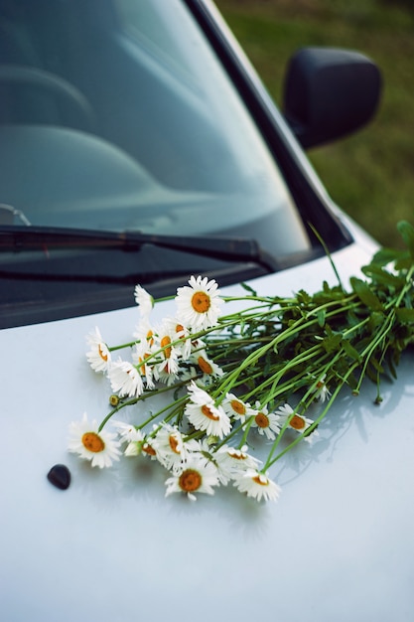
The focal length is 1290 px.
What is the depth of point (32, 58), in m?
1.822
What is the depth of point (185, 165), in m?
1.885
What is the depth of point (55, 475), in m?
1.358
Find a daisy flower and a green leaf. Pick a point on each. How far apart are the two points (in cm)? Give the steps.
Daisy flower: pixel (207, 413), depth ≈ 137.6 cm
Green leaf: pixel (382, 275), depth ≈ 160.8 cm
Gap in the image plane ≈ 26.8 cm
Depth gap = 160.8 − 137.6 = 23.2 cm
Distance = √(gap in the image plane² + depth gap²) = √(26.8² + 23.2²) = 35.4 cm
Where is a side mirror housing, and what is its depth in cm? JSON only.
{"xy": [330, 93], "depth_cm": 215.4}
